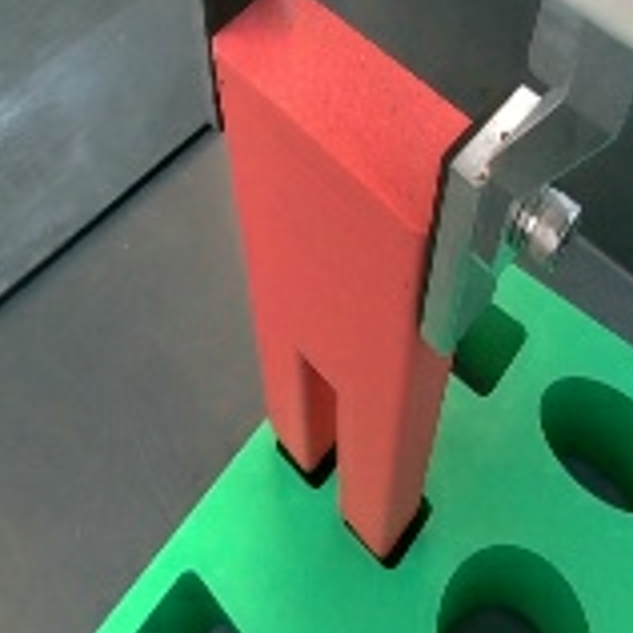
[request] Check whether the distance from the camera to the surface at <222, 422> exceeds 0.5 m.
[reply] no
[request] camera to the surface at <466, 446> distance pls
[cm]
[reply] 25.5 cm, roughly.
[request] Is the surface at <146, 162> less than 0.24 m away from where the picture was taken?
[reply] no
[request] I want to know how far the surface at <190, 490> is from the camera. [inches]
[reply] The depth is 12.5 in.
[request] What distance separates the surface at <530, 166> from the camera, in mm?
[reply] The depth is 106 mm.
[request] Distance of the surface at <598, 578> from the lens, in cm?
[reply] Close to 22.4 cm.
